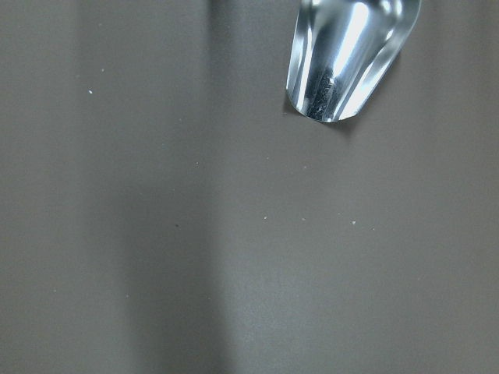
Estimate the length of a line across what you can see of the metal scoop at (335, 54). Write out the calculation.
True size ≈ 8.6 cm
Edges: (292, 48), (389, 63)
Size in pixels = √((389 - 292)² + (63 - 48)²) = 98 px
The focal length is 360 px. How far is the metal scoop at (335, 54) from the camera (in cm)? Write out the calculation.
Distance = focal length · true size / size in pixels = 360 · 8.6 / 98 = 31.6 cm
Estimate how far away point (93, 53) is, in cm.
33.6
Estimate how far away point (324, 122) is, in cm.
33.5
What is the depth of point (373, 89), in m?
0.317
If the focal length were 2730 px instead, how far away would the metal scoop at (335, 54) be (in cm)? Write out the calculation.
Distance = focal length · true size / size in pixels = 2730 · 8.6 / 98 = 239.6 cm
